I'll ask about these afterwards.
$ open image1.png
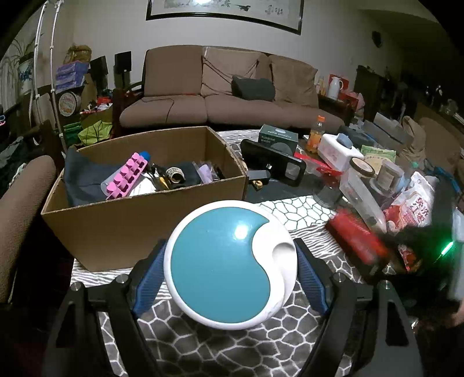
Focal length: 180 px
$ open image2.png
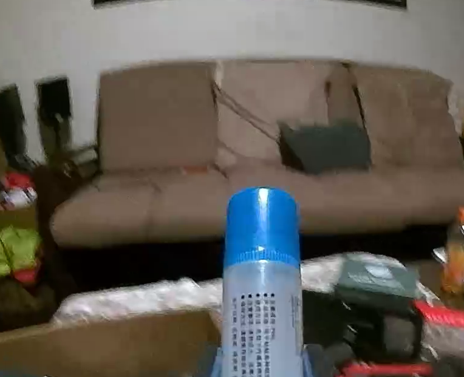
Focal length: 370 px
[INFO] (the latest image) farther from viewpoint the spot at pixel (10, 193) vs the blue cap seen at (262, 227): the spot at pixel (10, 193)
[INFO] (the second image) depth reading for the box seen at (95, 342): 0.329 m
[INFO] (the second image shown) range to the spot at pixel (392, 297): 0.435 m
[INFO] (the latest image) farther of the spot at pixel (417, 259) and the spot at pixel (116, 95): the spot at pixel (116, 95)
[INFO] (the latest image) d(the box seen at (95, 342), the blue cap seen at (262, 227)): 0.294 m
